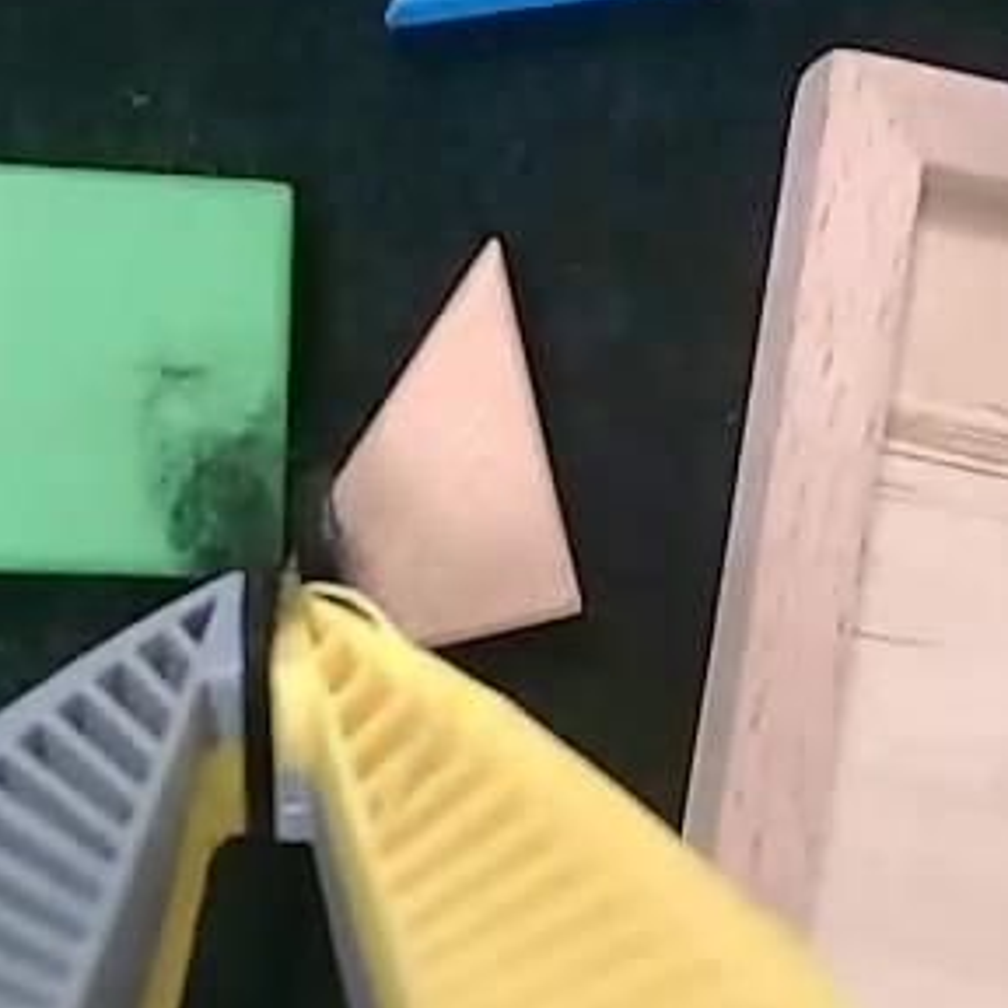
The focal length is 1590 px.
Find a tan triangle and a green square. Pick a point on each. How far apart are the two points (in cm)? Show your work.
Tan triangle: pixel (442, 502), depth ≈ 13.9 cm
Green square: pixel (85, 327), depth ≈ 13.6 cm
Gap in the image plane ≈ 3.4 cm
Depth gap = 13.9 - 13.6 = 0.3 cm
Total distance = √(gap in the image plane² + depth gap²) = √(3.4² + 0.3²) = 3.4 cm
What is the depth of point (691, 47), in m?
0.15
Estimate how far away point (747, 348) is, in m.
0.15
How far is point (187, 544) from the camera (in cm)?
13.5
